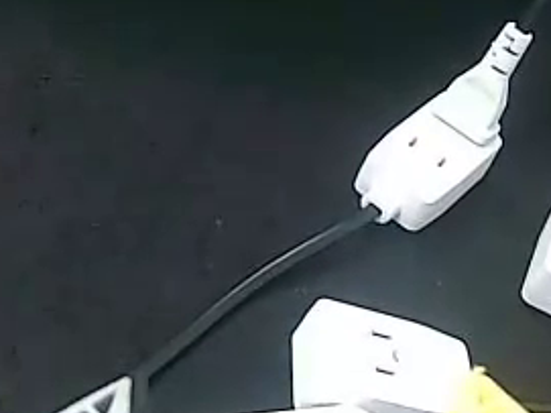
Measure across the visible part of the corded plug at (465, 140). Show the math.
True size ≈ 3.1 cm
Edges: (429, 100), (489, 167)
Size in the image = sqrt((489 - 429)^2 + (167 - 100)^2) = 90 px
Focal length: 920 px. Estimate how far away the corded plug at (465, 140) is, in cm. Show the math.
Depth = focal length * true size / size in the image = 920 * 3.1 / 90 = 31.7 cm
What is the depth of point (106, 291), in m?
0.274
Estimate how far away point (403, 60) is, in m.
0.359
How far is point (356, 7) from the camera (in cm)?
37.4
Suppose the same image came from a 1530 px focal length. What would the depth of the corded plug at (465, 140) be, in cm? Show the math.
Depth = focal length * true size / size in the image = 1530 * 3.1 / 90 = 52.7 cm
